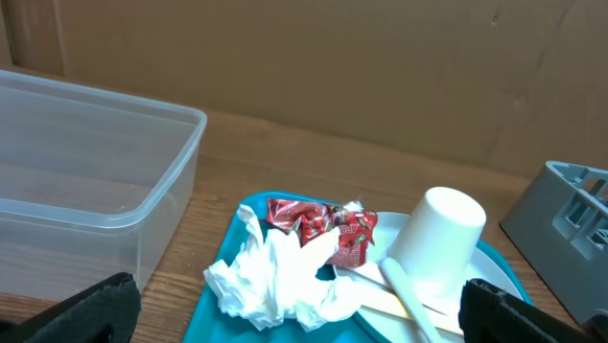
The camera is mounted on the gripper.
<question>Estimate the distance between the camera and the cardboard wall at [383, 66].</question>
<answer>55.4 cm</answer>
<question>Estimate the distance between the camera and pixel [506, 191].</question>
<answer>56.4 cm</answer>
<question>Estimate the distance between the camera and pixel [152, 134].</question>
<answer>35.6 cm</answer>
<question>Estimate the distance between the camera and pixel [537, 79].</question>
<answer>55.3 cm</answer>
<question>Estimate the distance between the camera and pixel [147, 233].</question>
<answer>23.4 cm</answer>
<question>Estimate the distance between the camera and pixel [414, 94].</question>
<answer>57.5 cm</answer>
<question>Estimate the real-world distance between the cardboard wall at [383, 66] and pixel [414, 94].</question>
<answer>7.3 cm</answer>
